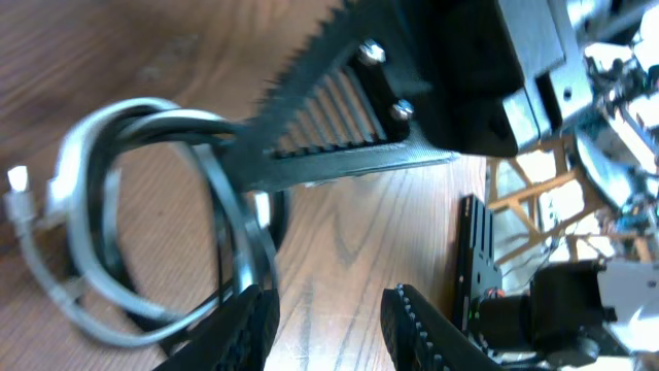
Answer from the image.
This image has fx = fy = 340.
depth from camera for the spot at [218, 210]
Roughly is fine.
approx. 12 centimetres

depth of the spot at [11, 217]
Roughly is fine.
approx. 21 centimetres

How far does the camera sit from the spot at [55, 59]? Roughly is fine.
approx. 25 centimetres

How much farther away does the spot at [451, 191] sit than the spot at [197, 100]? Roughly is fine.
approx. 22 centimetres

the spot at [542, 18] further than 20 centimetres from cam
no

Determine whether the spot at [359, 214] is located at a distance greater than 20 centimetres from the camera.
yes

dist the spot at [359, 214] to the spot at [542, 18]? Roughly is fine.
approx. 31 centimetres

